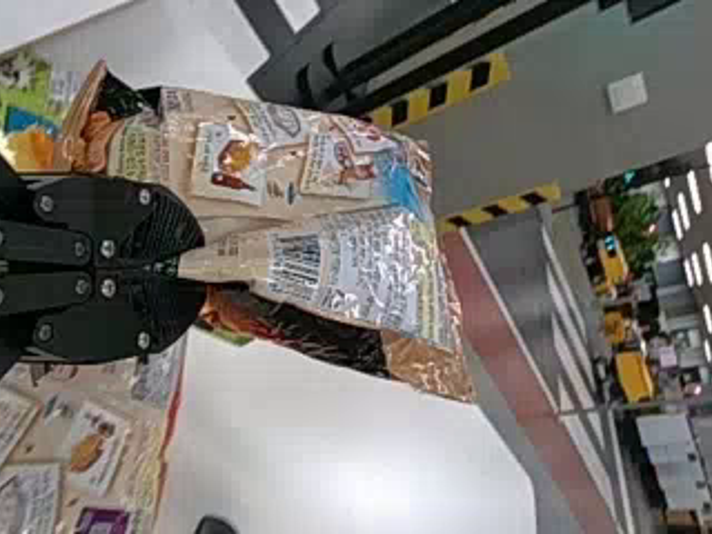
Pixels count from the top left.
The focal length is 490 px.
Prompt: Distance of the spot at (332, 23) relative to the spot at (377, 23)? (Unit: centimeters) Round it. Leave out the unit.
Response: 74

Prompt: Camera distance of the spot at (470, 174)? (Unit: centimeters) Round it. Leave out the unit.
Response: 226

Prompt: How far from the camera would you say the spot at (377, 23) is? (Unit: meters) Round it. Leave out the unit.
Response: 3.22

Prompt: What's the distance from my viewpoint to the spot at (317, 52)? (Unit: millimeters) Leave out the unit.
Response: 2359

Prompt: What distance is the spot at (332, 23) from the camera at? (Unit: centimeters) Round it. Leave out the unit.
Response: 260

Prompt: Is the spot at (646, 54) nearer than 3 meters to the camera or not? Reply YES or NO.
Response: YES

